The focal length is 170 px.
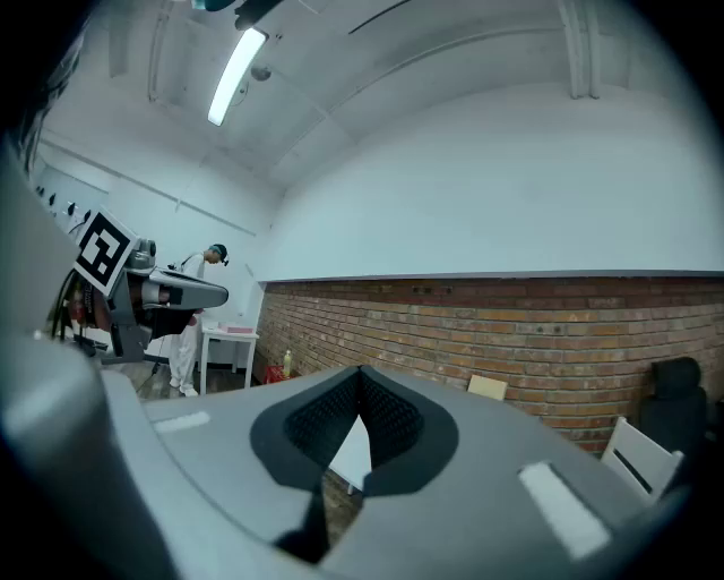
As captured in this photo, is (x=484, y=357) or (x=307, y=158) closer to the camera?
(x=484, y=357)

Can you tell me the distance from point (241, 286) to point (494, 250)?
2904mm

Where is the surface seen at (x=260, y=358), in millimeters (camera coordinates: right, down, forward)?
(-1348, 992, 1992)

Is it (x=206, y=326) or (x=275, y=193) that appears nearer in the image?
(x=206, y=326)

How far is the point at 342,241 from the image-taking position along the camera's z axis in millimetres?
1292

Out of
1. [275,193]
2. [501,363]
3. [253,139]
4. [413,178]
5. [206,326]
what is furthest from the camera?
[275,193]

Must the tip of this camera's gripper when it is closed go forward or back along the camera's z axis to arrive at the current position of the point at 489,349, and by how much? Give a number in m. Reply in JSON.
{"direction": "forward", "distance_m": 0.552}

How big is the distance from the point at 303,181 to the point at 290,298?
1781mm

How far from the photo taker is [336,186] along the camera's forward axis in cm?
161.6

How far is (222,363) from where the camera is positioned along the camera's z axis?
1.971 metres

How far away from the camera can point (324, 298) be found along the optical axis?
4.858ft

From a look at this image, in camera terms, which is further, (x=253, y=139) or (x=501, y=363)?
(x=253, y=139)

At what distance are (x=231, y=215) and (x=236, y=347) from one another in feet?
6.451

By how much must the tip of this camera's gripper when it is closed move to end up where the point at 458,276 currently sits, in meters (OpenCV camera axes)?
(0.477, -0.089, 0.655)

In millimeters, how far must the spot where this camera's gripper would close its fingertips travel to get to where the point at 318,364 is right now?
1382

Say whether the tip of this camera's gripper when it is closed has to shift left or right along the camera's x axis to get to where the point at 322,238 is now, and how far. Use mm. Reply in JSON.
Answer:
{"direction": "left", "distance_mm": 337}

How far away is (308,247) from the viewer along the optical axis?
5.238ft

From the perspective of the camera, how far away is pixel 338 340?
48.85 inches

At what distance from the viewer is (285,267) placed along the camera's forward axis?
70.85 inches

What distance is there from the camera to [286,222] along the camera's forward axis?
2201 mm

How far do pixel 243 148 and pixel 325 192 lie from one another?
5.605ft

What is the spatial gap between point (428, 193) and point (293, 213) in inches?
72.54

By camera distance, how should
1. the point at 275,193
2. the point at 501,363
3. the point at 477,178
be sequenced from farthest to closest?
the point at 275,193
the point at 477,178
the point at 501,363

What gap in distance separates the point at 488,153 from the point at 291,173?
269.5cm

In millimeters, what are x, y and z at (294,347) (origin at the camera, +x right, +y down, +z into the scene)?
(-658, 618, 1566)

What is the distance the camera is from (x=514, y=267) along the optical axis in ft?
1.859

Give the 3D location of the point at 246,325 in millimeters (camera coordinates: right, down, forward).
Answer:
(-1712, 612, 2221)
